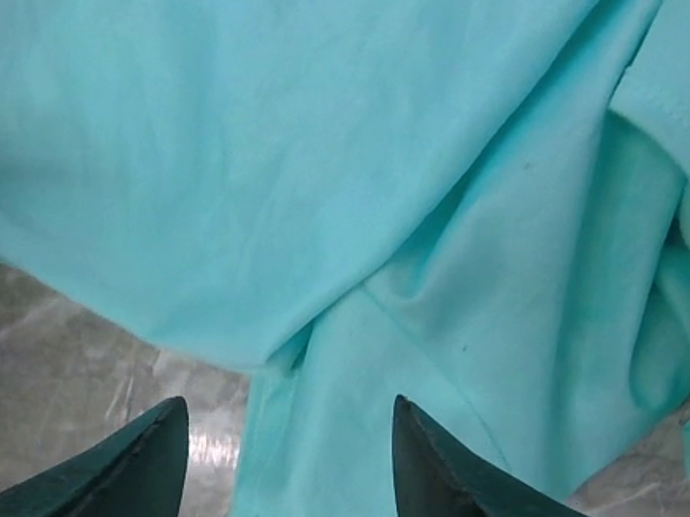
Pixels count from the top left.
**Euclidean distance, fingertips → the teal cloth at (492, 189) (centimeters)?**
13.6 cm

